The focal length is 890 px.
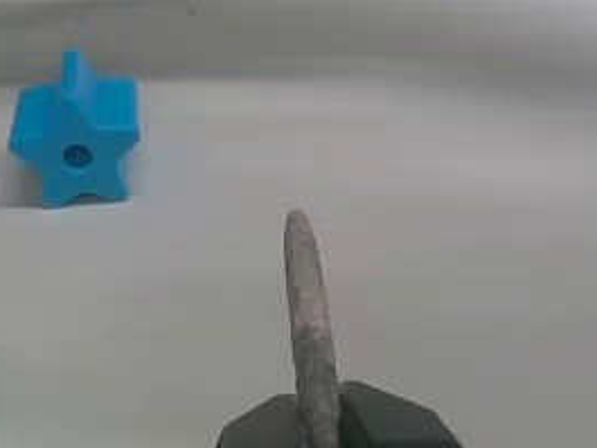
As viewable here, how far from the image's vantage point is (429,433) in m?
0.081

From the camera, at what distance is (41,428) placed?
0.572 feet

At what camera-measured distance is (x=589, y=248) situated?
219mm

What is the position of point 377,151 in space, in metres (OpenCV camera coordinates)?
(0.022, -0.020, 0.255)

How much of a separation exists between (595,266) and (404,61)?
0.112m

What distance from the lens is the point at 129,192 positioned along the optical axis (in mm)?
241

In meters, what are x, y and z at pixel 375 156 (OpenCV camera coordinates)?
(0.021, -0.018, 0.253)

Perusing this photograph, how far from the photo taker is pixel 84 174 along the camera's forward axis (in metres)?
0.232

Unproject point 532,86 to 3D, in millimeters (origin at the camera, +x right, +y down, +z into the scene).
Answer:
(71, -41, 284)

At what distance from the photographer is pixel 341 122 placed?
0.268 metres

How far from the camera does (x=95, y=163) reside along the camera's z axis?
23.0cm

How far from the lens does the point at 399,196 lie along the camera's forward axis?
23.7cm

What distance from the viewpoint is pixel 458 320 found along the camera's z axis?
0.651 ft
